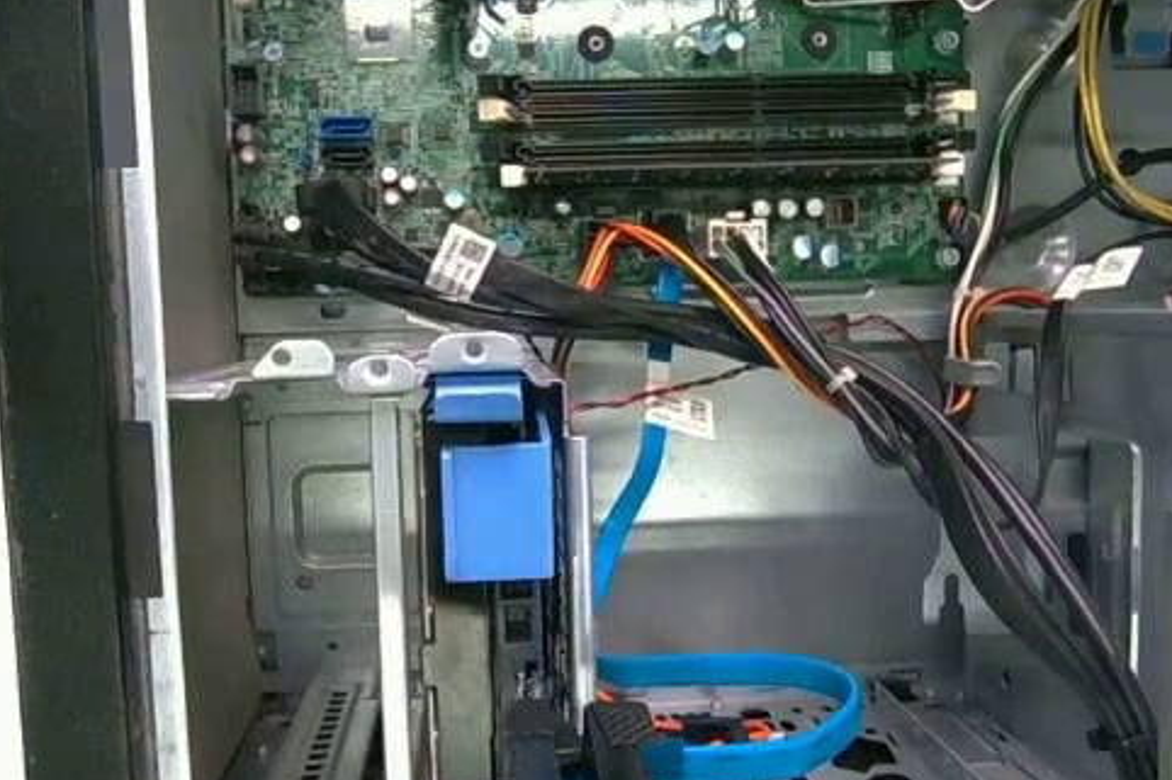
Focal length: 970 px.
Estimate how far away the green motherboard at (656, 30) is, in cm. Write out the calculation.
Physical size ≈ 24.5 cm
Endpoints: (227, 30), (961, 30)
Size in the image = 961 − 227 = 734 px
Distance from the camera = focal length × physical size ÷ size in the image = 970 × 24.5 ÷ 734 = 32.4 cm
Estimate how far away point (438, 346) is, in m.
0.182
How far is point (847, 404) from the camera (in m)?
0.271
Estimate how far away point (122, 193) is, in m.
0.169
